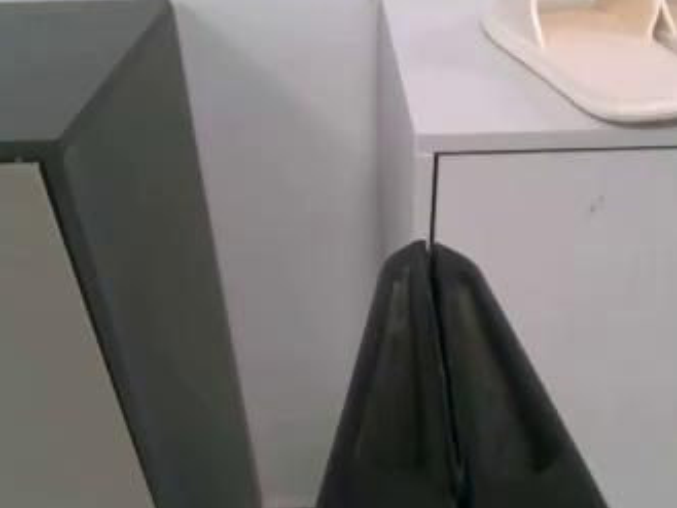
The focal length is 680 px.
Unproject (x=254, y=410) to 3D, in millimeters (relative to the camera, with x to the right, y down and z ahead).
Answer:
(-96, 183, 778)

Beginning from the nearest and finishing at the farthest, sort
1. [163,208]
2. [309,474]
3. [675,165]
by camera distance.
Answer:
1. [675,165]
2. [163,208]
3. [309,474]

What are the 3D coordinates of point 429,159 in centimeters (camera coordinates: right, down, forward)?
(5.0, -5.1, 37.0)

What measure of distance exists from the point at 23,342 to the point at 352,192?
34.0cm

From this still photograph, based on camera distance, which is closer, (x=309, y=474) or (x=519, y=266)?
(x=519, y=266)

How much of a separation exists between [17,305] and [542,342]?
32.1 cm

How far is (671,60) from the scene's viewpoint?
0.408 m

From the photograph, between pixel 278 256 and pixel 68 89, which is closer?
pixel 68 89

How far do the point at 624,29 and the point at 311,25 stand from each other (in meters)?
0.259

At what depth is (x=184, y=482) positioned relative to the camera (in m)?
0.508

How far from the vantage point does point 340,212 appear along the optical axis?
66.7 centimetres

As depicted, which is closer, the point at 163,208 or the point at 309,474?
the point at 163,208

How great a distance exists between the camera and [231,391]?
693mm

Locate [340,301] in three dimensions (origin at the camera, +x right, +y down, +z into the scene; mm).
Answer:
(4, 51, 712)

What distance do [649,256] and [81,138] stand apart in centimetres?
33.2

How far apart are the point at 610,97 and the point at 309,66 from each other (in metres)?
0.300

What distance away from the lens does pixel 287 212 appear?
667mm

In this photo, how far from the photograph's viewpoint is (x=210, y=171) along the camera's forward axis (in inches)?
25.54

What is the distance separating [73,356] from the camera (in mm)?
416

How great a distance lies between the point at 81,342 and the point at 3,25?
264 millimetres

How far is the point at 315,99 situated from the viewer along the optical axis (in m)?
0.618

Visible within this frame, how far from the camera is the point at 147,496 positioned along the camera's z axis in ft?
1.568

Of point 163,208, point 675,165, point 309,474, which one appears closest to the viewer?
point 675,165
